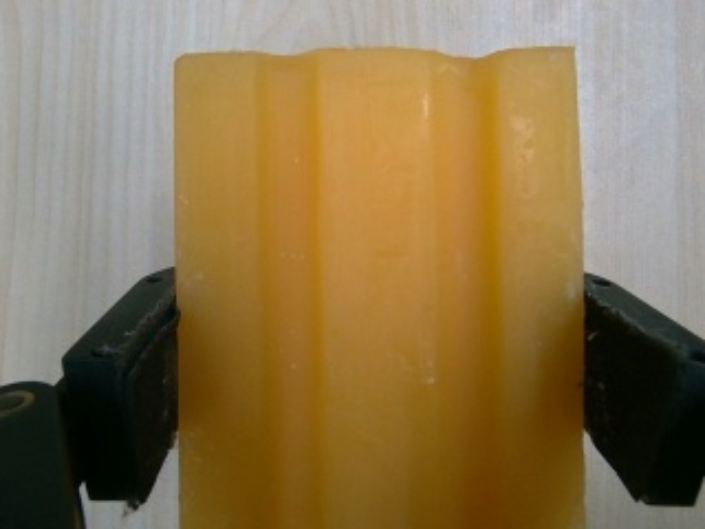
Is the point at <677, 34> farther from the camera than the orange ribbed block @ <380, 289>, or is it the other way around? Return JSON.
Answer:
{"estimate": "point at <677, 34>"}
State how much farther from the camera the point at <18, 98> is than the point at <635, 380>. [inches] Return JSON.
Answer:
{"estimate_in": 3.7}
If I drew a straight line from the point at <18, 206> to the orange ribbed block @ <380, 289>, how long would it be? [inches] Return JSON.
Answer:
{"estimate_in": 6.2}
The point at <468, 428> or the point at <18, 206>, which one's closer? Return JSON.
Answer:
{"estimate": "point at <468, 428>"}
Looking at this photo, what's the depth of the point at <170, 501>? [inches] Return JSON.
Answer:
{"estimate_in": 6.5}
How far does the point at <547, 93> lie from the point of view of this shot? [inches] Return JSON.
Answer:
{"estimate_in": 3.0}
